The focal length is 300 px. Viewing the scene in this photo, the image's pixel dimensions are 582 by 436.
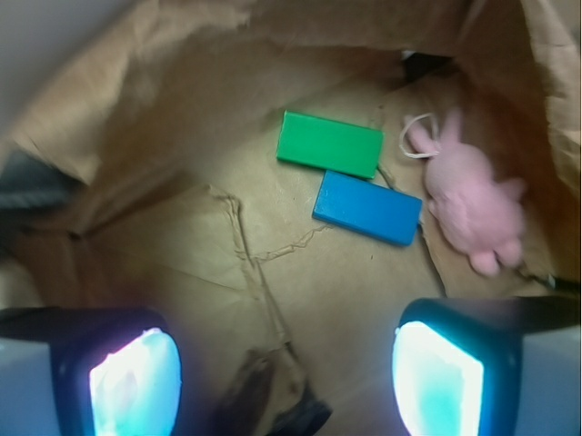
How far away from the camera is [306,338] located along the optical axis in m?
0.18

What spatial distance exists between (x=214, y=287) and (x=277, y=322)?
1.75 inches

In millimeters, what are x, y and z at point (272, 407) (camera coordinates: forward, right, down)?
(175, -3, 111)

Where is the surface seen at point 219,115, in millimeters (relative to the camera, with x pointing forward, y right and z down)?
(179, -34, -64)

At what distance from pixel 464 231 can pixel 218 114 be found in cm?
15.8

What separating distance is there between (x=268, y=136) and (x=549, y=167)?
16.0 cm

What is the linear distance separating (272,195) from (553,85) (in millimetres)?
146

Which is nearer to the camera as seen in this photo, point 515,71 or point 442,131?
point 515,71

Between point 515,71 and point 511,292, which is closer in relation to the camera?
point 515,71

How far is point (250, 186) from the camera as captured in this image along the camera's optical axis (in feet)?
0.64

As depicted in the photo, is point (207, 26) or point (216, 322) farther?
point (216, 322)

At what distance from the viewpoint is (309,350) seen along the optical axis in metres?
0.18

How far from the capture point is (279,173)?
19.5 cm

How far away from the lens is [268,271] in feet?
0.62

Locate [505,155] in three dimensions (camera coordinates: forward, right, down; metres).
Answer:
(0.170, 0.136, -0.040)

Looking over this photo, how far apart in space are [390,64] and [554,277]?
164 millimetres

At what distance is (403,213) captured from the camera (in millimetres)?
177

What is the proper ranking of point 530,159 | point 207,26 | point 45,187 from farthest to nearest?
1. point 530,159
2. point 207,26
3. point 45,187

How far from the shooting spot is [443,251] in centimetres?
18.3

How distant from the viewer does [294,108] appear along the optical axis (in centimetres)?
19.2

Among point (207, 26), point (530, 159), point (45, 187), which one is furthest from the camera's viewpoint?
point (530, 159)

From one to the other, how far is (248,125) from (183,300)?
116 millimetres

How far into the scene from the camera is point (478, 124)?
0.18 m
